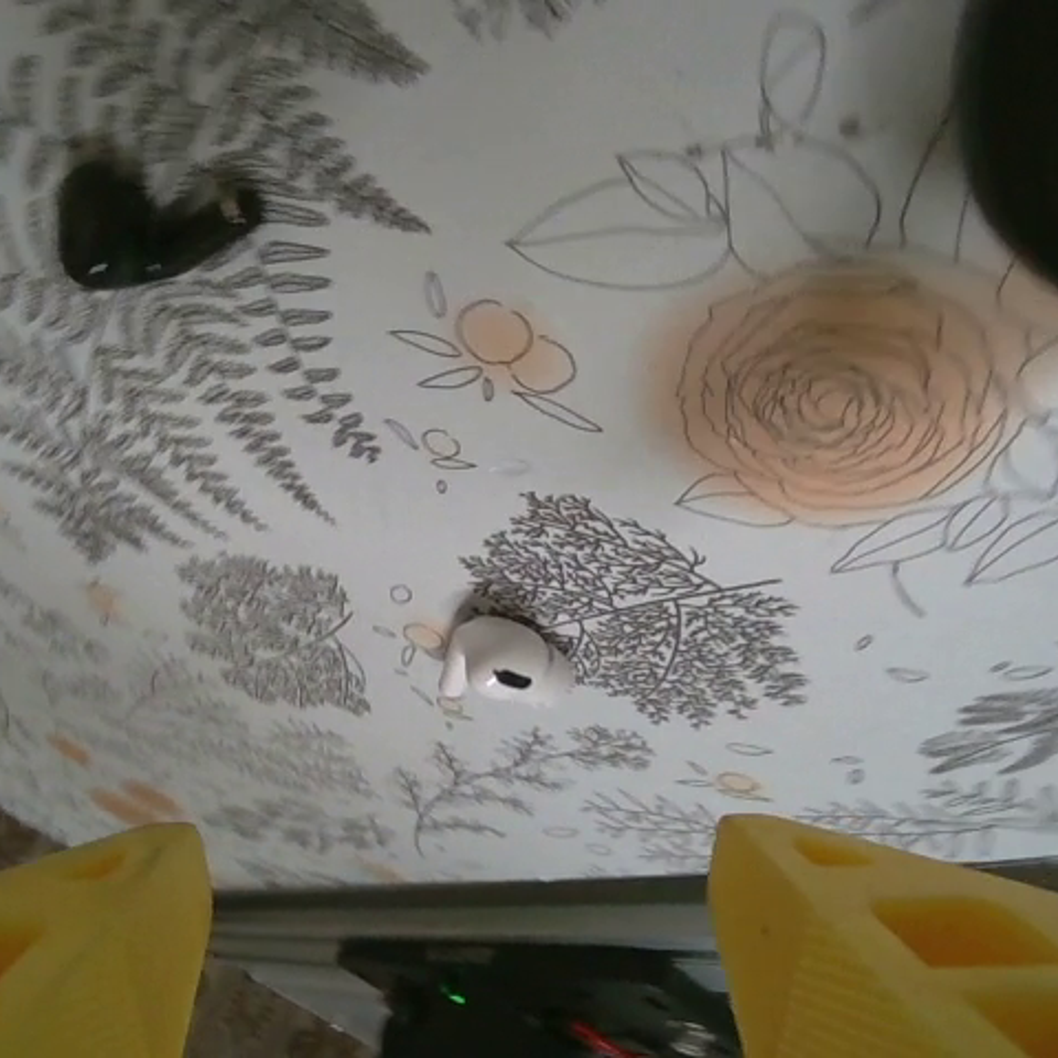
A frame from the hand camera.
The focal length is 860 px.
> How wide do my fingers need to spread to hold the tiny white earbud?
roughly 0.6 in
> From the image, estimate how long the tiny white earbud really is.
roughly 1.0 in
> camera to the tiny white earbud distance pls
roughly 6.2 in
